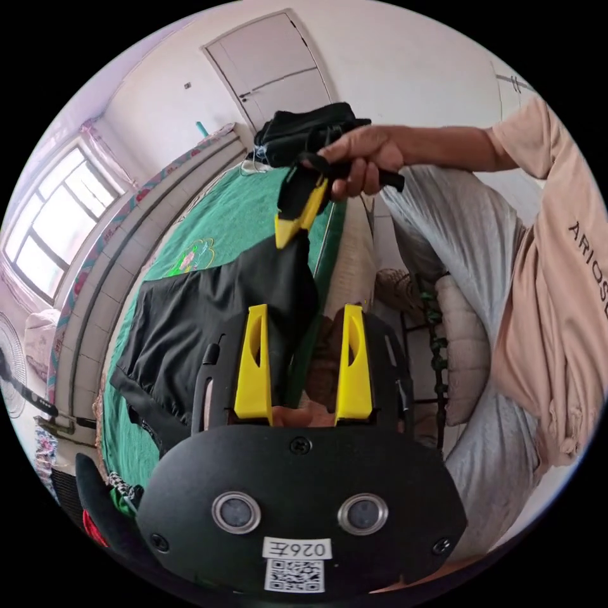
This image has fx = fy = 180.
Estimate the distance between the camera and the spot at [349, 413].

Approx. 6.3 centimeters

Which of the spot at [360, 410] and the spot at [386, 458] is at the front, depth-wise?

The spot at [386, 458]

So how far away from us is the spot at [349, 415] in this picture?

Approx. 6.3 centimeters

For this photo, is the spot at [367, 410] or the spot at [308, 465] closer to the camera?

The spot at [308, 465]

How far is the spot at [342, 448] from where the picture was taken?

Approx. 4.5 centimeters

The spot at [349, 413] is how far from the spot at [367, 410]?

Approx. 0.7 centimeters

